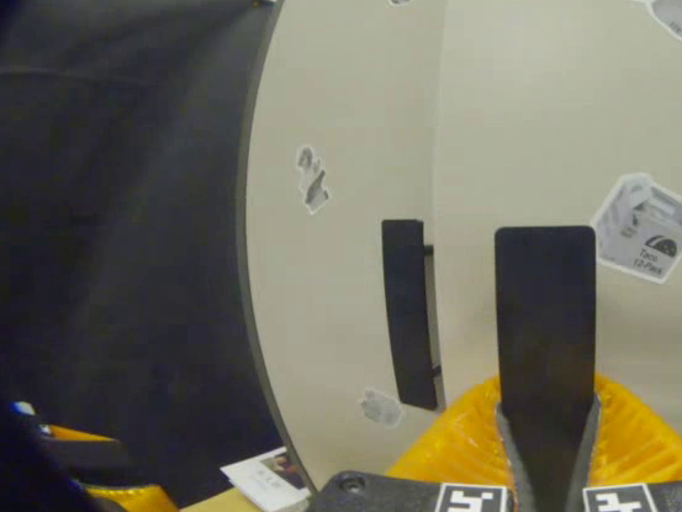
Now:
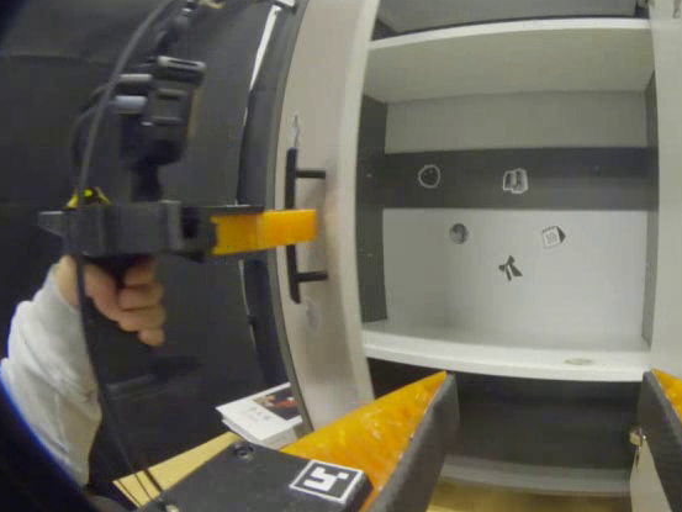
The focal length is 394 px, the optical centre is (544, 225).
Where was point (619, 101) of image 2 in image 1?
out of view
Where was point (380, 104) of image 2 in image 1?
hidden
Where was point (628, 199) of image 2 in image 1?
out of view
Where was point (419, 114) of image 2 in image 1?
hidden
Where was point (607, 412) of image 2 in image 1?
hidden
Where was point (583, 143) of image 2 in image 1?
hidden
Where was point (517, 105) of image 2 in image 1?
hidden
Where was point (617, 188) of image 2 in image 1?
out of view
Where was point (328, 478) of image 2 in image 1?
on the gripper
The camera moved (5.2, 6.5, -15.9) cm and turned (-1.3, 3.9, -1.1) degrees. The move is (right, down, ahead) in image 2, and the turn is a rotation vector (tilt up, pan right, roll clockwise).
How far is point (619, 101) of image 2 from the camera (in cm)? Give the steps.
Same point in image 1: out of view, so can't triangulate
Depth ≈ 63.5 cm
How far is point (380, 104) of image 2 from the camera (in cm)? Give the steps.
Same point in image 1: hidden, so can't triangulate
Depth ≈ 68.3 cm
